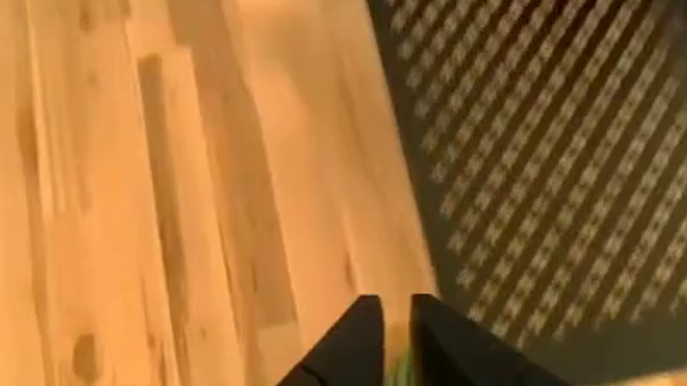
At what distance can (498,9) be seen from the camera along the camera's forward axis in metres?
0.268

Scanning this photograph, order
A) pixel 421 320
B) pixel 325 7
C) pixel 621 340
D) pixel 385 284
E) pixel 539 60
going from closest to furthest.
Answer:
pixel 421 320 → pixel 621 340 → pixel 539 60 → pixel 385 284 → pixel 325 7

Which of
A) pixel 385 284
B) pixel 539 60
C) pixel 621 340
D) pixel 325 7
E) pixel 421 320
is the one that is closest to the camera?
pixel 421 320

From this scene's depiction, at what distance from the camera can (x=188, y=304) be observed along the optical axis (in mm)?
382

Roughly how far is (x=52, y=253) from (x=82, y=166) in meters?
0.069

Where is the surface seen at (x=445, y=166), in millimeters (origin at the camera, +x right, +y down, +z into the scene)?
(45, -12, 247)

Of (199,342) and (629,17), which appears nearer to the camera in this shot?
(629,17)

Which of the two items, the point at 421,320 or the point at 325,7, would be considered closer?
the point at 421,320

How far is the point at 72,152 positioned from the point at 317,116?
0.622 ft

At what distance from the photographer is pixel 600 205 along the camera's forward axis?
0.235m

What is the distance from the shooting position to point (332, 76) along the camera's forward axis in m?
0.419

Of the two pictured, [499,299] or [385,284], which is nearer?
[499,299]

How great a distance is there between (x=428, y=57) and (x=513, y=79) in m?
0.041

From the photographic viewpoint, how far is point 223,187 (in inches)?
15.90

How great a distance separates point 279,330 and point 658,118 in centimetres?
25.4

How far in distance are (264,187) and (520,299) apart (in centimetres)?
22.2

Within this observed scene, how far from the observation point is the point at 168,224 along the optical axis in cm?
40.0

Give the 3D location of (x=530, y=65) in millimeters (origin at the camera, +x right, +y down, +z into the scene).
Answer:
(87, -59, 258)

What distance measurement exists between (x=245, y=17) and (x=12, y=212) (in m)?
0.231

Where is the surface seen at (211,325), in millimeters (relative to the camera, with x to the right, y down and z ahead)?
(-90, 91, 376)

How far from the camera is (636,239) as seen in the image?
0.229 metres

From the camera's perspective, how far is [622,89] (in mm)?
249

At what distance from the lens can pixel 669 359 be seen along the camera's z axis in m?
0.214
